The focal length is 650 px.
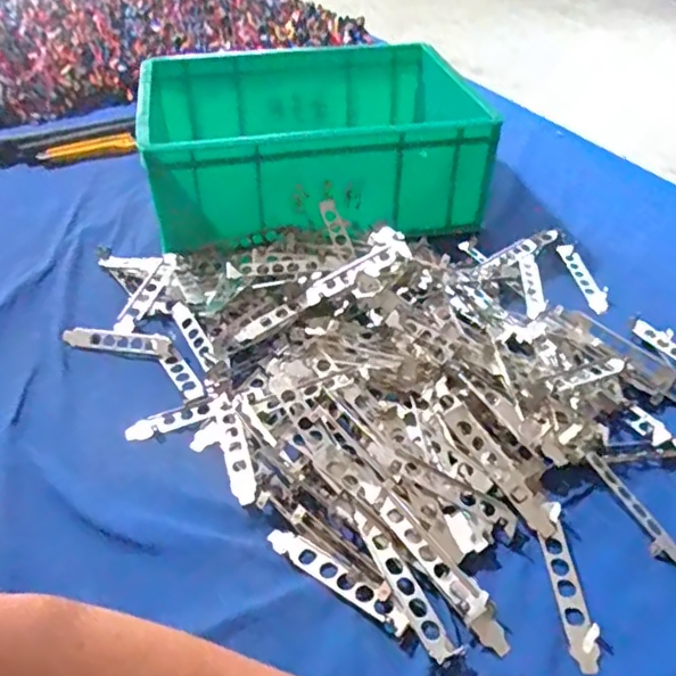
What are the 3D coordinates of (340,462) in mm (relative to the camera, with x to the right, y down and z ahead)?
(2, 96, 500)

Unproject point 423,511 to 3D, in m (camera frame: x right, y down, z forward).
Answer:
(0.063, 0.128, 0.479)

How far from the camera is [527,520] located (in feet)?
1.566

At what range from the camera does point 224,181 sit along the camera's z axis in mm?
717

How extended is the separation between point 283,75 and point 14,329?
0.538m

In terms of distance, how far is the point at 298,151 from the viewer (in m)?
0.716

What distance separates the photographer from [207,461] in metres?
0.532

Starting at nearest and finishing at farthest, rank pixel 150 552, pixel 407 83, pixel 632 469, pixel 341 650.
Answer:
pixel 341 650
pixel 150 552
pixel 632 469
pixel 407 83

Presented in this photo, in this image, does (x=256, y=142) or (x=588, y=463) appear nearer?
(x=588, y=463)

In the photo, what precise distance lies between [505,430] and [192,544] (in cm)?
26.1

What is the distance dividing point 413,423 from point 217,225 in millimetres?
371

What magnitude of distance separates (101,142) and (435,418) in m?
0.758

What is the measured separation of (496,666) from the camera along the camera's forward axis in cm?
40.6

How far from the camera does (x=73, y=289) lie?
0.740 meters

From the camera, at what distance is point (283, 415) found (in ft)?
1.802

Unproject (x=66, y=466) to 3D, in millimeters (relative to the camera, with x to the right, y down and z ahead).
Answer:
(-224, 105, 534)

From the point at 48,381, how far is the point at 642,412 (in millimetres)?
539

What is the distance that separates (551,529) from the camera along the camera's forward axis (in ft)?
1.556

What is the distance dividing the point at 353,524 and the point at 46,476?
10.05 inches

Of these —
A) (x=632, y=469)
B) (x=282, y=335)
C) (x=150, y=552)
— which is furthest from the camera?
(x=282, y=335)

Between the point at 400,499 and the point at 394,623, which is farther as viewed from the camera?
the point at 400,499

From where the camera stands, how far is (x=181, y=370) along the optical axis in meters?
0.624

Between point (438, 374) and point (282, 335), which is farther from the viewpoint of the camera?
point (282, 335)
